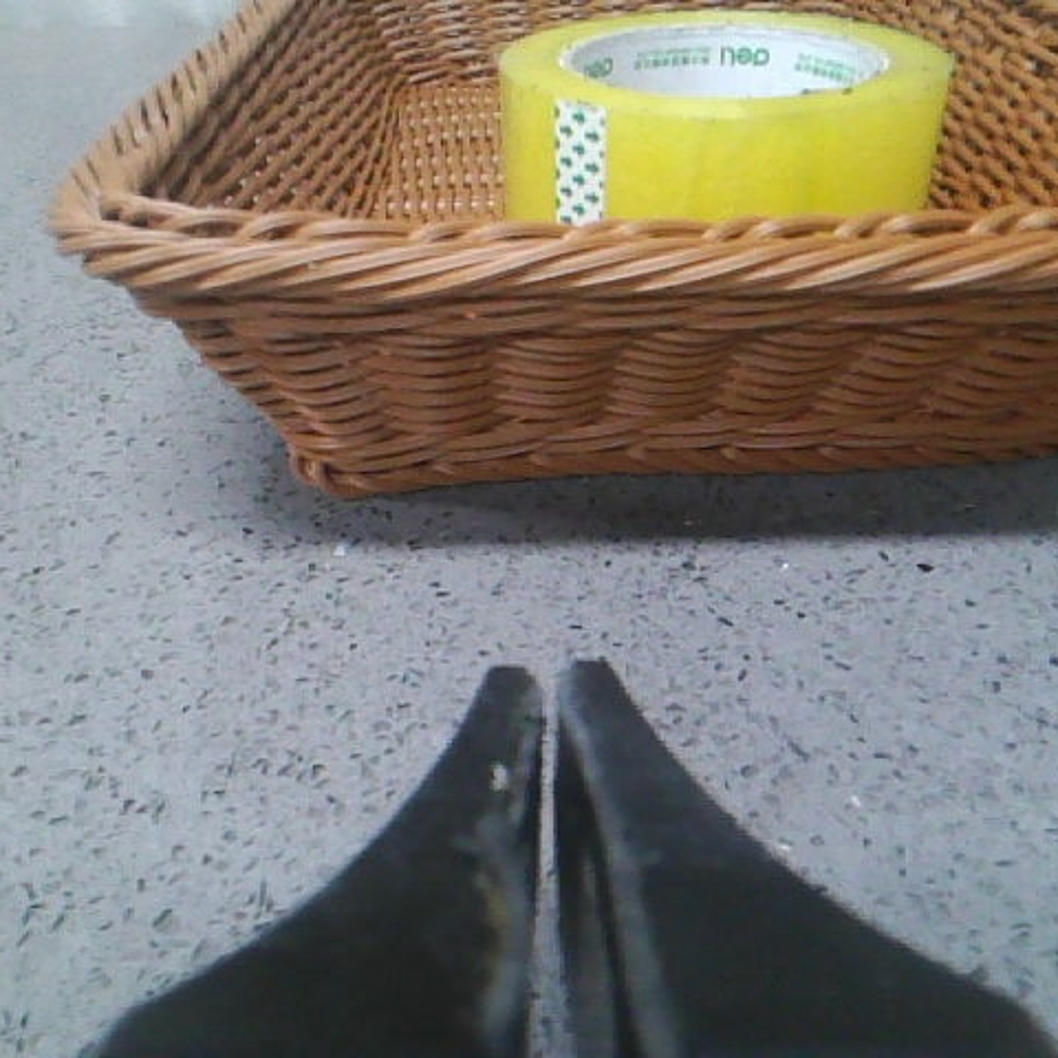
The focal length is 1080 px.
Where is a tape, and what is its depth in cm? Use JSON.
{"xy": [726, 122], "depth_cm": 23.3}
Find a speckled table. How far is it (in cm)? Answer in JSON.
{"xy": [104, 726], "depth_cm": 18.2}
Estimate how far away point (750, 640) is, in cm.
19.7
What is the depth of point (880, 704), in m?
0.18
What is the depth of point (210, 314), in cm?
17.9
